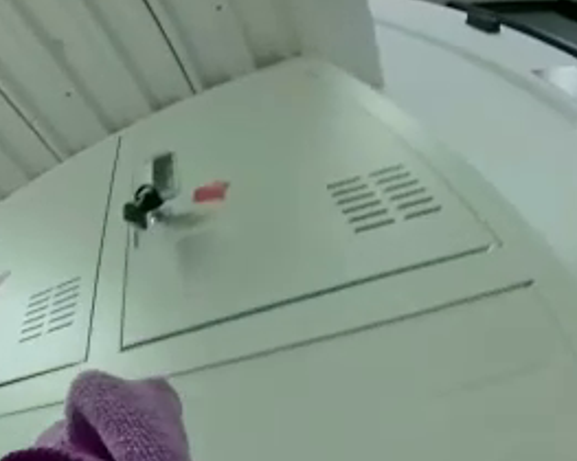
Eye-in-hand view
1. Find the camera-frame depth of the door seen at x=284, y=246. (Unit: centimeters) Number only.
24.7
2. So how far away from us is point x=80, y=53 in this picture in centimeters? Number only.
127.1
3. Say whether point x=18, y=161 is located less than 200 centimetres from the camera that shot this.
Yes
